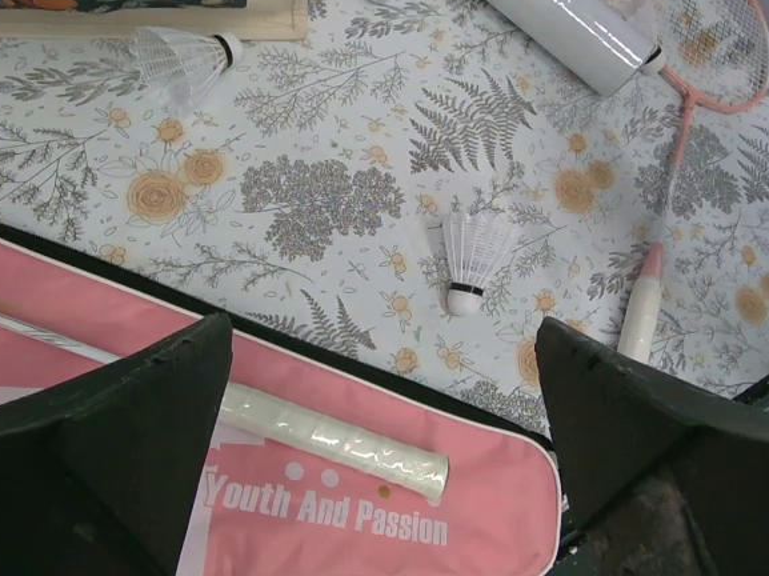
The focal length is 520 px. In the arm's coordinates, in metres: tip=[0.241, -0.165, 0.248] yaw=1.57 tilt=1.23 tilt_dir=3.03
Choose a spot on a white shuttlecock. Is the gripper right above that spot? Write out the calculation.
White shuttlecock: pixel (481, 239)
Going straight down, the gripper lands at: (287, 395)
Error right in the picture ≈ 0.135 m
Error up in the picture ≈ 0.117 m
Picture right, in the arm's axes = (cos(yaw), sin(yaw)) = (cos(1.57), sin(1.57)) = (0.001, 1.000)
Picture up, in the arm's axes = (-sin(yaw), cos(yaw)) = (-1.000, 0.001)
Move = error right × picture right + error up × picture up = 0.135 × (0.001, 1.000) + 0.117 × (-1.000, 0.001) = (-0.117, 0.135) m
Target = tip + move = (0.241, -0.165) + (-0.117, 0.135) = (0.124, -0.030) m
Distance to move = √((-0.117)² + 0.135²) = 0.179 m
Lined up (within 0.02 m)? 0.179 ≥ 0.02, so no
